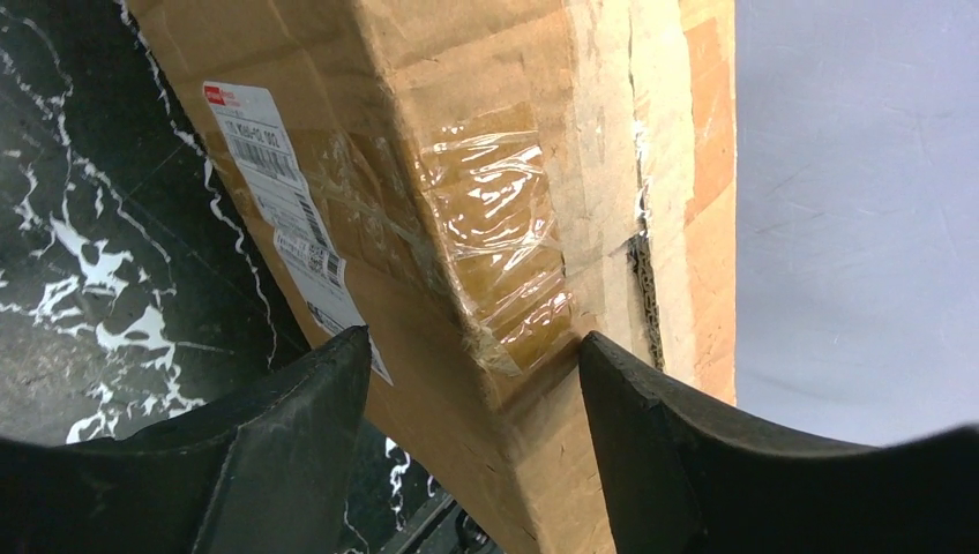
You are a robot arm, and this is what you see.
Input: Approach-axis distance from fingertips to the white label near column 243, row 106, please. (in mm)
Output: Roughly 58 mm.
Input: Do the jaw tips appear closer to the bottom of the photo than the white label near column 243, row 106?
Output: Yes.
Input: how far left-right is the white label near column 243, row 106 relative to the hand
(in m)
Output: 0.07 m left.
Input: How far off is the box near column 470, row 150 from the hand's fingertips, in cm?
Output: Roughly 7 cm.
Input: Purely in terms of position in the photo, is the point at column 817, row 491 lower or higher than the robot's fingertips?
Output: Lower.
